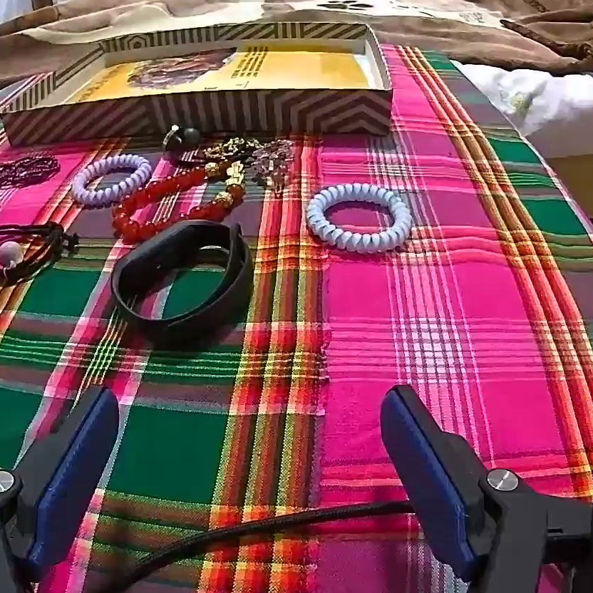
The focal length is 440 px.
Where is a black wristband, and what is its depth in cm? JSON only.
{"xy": [176, 247], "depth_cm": 20.3}
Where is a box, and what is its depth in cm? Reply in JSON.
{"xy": [275, 76], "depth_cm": 38.5}
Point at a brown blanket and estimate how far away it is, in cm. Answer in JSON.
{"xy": [477, 12], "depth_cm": 97.6}
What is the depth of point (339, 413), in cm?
14.8
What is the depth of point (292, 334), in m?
0.17
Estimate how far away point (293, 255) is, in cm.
20.8
